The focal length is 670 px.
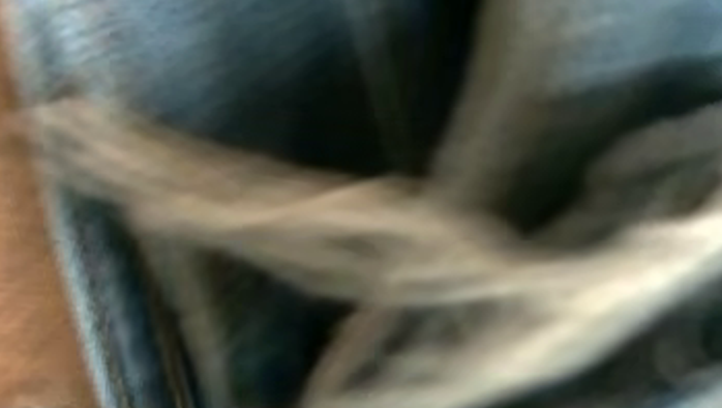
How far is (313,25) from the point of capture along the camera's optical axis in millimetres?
76

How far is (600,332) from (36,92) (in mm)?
72

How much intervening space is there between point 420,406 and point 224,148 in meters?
0.04

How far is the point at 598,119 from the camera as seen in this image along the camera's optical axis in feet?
0.28

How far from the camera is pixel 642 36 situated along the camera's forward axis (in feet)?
0.27

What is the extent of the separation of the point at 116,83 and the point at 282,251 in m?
0.03

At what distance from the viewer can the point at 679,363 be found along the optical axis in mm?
93

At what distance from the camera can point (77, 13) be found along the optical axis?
0.07 m

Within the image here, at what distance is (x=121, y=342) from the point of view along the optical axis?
83mm

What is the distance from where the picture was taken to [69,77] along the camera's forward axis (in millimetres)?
71

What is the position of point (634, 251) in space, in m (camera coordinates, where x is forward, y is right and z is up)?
(0.083, 0.034, -0.006)

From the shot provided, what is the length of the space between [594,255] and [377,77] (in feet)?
0.11

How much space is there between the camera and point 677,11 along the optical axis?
0.272 ft

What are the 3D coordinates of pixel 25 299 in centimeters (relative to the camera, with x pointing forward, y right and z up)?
(8.1, -4.0, -1.1)

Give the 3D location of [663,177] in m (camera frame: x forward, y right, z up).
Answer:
(0.087, 0.039, 0.003)

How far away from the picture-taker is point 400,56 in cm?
8.0

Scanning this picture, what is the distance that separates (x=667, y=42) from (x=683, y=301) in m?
0.03

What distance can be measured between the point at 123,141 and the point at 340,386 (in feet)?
0.13
